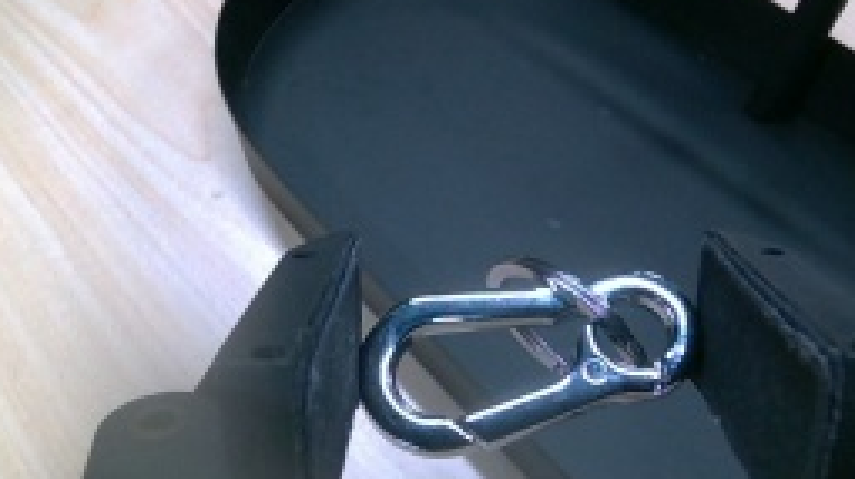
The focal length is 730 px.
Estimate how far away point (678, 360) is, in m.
0.09
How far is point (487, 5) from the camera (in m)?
0.27
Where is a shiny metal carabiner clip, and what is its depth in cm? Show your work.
Pixel: (601, 380)
Endpoints: (362, 398), (682, 300)
Size in the image = sqrt((682 - 362)**2 + (398 - 300)**2) = 335 px
True size ~ 4.4 cm
Depth = focal length * true size / size in the image = 730 * 4.4 / 335 = 9.6 cm
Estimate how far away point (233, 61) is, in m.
0.23
